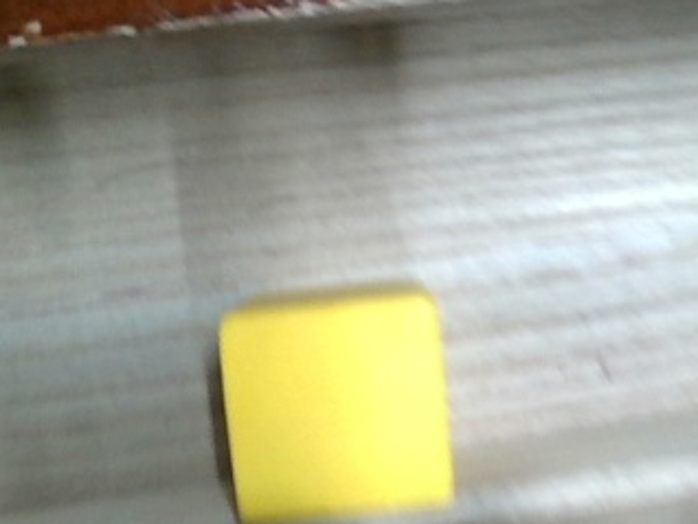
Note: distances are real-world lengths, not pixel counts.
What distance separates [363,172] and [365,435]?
0.077 metres

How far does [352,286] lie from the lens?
0.236 meters

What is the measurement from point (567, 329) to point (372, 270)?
2.29 inches

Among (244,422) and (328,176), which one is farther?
(328,176)

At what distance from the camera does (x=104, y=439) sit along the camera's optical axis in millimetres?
241

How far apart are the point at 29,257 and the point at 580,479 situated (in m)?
0.158

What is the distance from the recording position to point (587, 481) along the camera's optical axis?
0.701 feet

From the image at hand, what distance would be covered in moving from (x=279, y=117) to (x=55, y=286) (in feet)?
0.249

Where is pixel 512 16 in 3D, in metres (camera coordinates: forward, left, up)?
(0.232, -0.045, 0.068)

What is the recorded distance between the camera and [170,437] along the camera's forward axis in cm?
24.1

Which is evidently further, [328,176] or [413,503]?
[328,176]

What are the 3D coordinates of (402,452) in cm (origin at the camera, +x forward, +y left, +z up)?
(19.2, -1.2, -4.3)

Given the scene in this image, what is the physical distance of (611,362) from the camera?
0.780 feet

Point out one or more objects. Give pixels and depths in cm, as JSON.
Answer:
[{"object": "drawer floor", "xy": [655, 279], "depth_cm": 23.6}, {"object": "block", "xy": [336, 404], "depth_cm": 19.1}]

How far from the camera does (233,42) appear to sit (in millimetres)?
234

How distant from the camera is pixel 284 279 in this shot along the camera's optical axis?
23.8cm

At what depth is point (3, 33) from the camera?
0.151 meters
